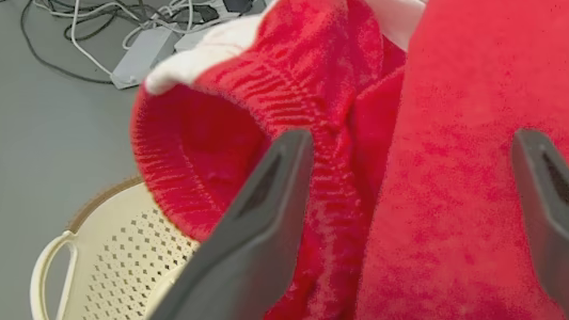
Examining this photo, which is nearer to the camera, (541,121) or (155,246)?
(541,121)

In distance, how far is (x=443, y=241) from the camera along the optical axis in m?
0.098

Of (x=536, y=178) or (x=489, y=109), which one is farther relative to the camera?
(x=489, y=109)

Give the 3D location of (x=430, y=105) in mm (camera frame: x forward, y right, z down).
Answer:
(111, 31, -12)

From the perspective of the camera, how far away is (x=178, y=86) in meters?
0.151

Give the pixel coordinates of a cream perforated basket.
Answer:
(105,273)

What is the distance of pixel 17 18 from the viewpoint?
1.654m

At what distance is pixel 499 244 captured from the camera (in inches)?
3.70

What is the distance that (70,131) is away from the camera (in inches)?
44.34

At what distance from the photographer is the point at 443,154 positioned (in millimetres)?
105

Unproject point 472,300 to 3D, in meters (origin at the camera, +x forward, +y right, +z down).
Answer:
(0.093, 0.034, 0.026)

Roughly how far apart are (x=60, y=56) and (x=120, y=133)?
0.451m

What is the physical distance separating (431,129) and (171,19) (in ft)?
4.037

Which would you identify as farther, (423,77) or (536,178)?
(423,77)

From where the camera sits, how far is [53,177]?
1.039 meters

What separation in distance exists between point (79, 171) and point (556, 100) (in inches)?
39.70

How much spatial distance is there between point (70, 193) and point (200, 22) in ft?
1.467

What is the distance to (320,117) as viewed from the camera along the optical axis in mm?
128
